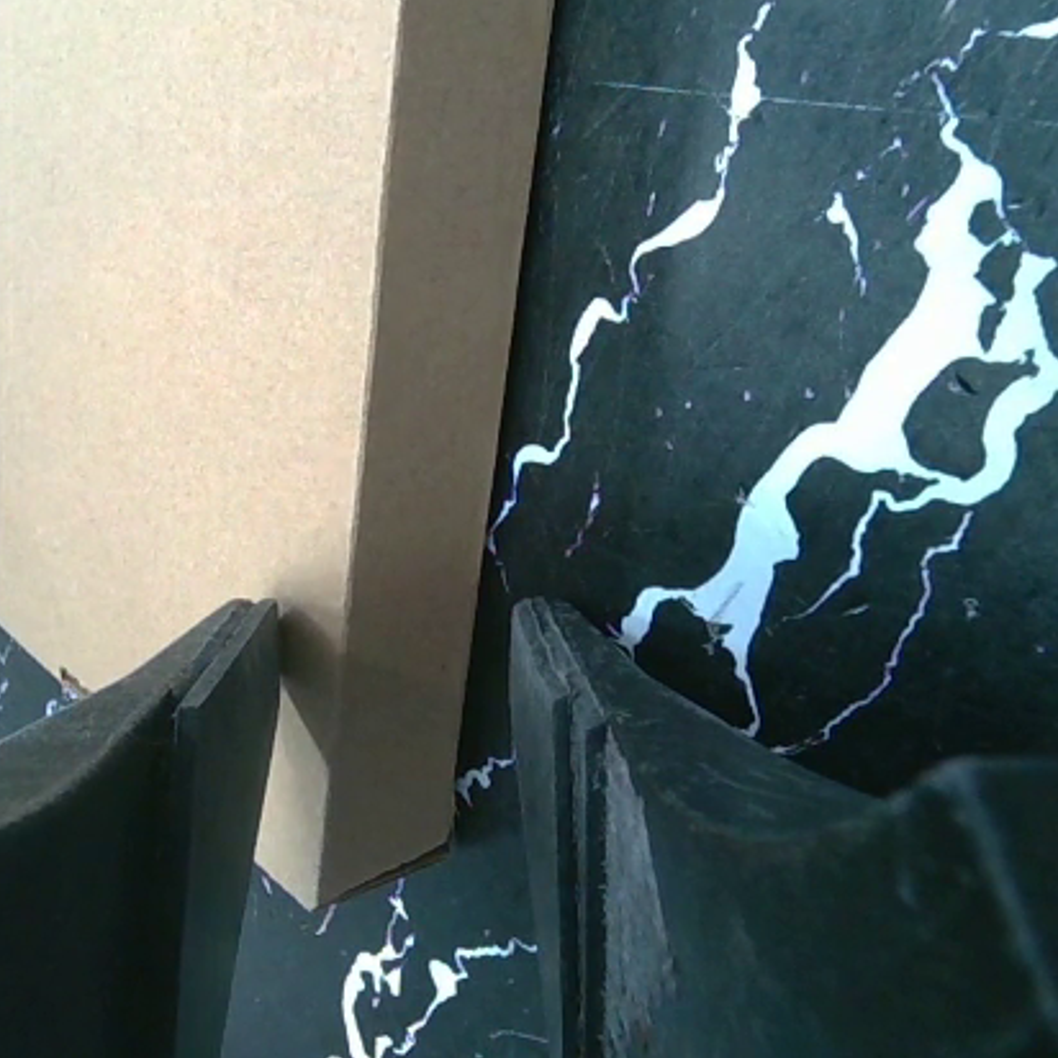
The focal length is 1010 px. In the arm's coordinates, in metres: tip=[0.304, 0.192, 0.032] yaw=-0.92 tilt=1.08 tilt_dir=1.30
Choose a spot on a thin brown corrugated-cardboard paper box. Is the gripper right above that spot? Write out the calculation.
Thin brown corrugated-cardboard paper box: at (268, 83)
Going straight down, the gripper lands at: (394, 616)
Offset right in the image ~ -0.011 m
Offset up in the image ~ 0.076 m
Image right, in the arm's axes = (cos(yaw), sin(yaw)) = (cos(-0.92), sin(-0.92)) = (0.606, -0.796)
Image up, in the arm's axes = (-sin(yaw), cos(yaw)) = (0.796, 0.606)
Move = offset right * image right + offset up * image up = -0.011 * (0.606, -0.796) + 0.076 * (0.796, 0.606) = (0.054, 0.055) m
New position = tip + move = (0.304, 0.192) + (0.054, 0.055) = (0.358, 0.247) m
Length of the move = sqrt(0.054**2 + 0.055**2) = 0.077 m
Lined up (within 0.02 m)? 0.077 >= 0.02, so no
